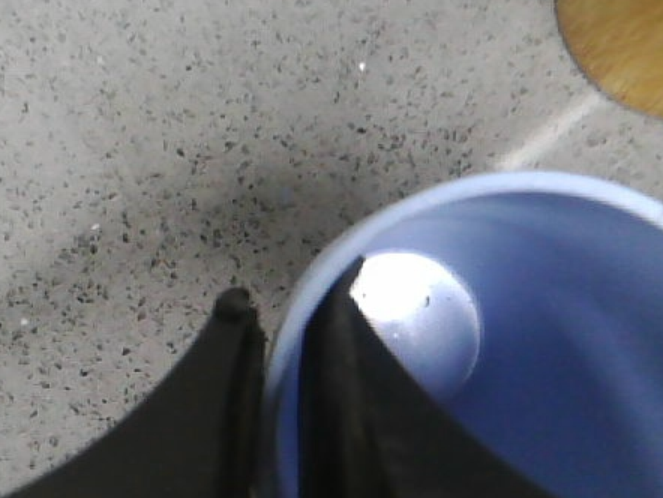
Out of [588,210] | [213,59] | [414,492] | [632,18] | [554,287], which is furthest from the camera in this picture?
[213,59]

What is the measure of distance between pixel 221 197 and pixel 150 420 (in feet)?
0.545

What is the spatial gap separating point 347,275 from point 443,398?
80mm

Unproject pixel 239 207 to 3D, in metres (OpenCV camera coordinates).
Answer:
(-0.030, -0.013, 0.240)

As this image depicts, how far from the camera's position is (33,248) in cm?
23.3

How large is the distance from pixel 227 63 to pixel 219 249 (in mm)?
64

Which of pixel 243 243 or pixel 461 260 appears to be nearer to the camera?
pixel 461 260

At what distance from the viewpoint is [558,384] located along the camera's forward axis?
15.8 cm

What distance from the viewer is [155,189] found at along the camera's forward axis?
0.239m

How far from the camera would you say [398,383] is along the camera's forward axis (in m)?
0.090

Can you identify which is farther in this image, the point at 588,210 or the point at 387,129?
the point at 387,129

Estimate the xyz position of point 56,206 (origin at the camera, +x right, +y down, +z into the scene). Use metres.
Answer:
(-0.089, -0.014, 0.235)

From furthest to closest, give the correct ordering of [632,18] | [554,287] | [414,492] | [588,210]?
[632,18] > [554,287] > [588,210] > [414,492]

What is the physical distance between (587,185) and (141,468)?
0.256 feet

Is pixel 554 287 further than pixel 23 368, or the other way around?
pixel 23 368

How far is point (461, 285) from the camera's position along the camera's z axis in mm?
183

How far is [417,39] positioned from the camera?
0.830ft

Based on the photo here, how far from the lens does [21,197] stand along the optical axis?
0.234 metres

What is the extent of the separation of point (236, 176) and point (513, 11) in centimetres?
11.4

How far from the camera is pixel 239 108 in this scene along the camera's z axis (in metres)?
0.244

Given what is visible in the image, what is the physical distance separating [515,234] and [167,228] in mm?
127

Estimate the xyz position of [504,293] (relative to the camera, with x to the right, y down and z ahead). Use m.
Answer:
(0.039, 0.010, 0.169)

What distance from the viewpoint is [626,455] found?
0.140 metres
